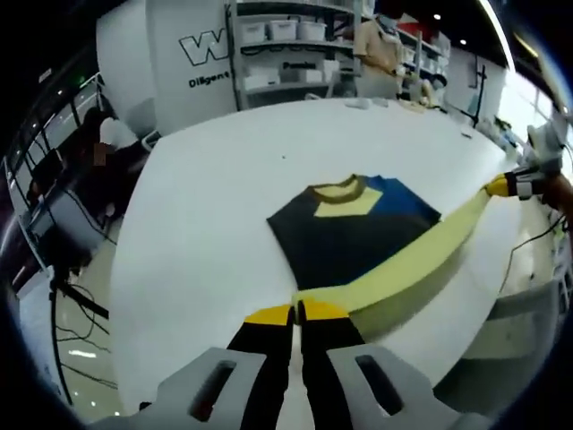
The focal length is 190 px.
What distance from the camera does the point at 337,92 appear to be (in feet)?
5.875

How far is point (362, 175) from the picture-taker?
423 millimetres

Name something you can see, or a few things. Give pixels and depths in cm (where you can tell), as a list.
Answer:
- garment [354,224]: 32.1 cm
- yellow hem [407,262]

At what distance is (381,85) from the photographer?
3.626 feet

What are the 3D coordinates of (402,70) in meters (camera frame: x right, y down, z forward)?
(0.836, -1.076, 0.924)

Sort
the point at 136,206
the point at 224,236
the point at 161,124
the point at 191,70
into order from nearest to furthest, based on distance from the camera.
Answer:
the point at 224,236 → the point at 136,206 → the point at 191,70 → the point at 161,124

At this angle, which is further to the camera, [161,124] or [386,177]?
[161,124]

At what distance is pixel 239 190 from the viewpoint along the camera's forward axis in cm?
40.9

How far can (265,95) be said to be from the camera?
6.984 feet

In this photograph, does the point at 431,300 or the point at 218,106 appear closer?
the point at 431,300

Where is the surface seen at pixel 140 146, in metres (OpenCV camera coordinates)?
(-1.377, -0.623, 1.254)

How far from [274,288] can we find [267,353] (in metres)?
0.200

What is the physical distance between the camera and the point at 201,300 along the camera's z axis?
0.792 ft

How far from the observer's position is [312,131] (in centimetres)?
62.0

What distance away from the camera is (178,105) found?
181.7 cm

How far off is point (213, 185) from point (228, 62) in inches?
92.88

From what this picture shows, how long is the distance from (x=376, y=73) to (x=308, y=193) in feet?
4.685

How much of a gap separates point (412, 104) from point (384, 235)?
1353 mm
